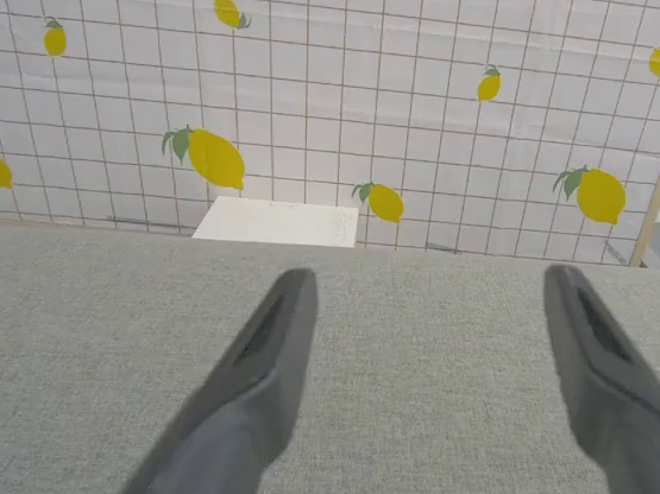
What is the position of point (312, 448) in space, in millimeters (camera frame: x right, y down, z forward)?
(-7, 85, 247)

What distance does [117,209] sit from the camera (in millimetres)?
978

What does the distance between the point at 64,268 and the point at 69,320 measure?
0.197 ft

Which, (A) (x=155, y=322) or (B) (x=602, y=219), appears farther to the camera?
(B) (x=602, y=219)

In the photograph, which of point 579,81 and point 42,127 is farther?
point 42,127

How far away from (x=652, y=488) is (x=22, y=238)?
429 millimetres

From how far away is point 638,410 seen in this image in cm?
7.9

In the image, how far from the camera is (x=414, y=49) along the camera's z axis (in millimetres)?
794

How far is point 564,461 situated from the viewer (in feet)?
0.78

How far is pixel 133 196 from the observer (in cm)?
96.0

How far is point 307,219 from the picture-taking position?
0.90 meters

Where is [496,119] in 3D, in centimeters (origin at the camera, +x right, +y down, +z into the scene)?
(24.3, -18.9, 83.0)

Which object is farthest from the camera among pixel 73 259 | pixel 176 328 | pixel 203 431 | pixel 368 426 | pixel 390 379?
pixel 73 259

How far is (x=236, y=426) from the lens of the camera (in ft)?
0.27

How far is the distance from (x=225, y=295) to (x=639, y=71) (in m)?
0.71

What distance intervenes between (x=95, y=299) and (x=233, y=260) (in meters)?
0.09

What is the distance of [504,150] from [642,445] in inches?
32.60

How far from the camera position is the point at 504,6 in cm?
75.2

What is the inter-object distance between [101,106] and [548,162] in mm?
666

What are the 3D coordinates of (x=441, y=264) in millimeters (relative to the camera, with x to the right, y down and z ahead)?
(77, 11, 394)

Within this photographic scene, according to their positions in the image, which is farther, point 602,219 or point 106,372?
point 602,219

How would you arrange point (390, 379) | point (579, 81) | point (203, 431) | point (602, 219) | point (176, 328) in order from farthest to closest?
point (602, 219), point (579, 81), point (176, 328), point (390, 379), point (203, 431)

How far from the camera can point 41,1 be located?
2.672 feet
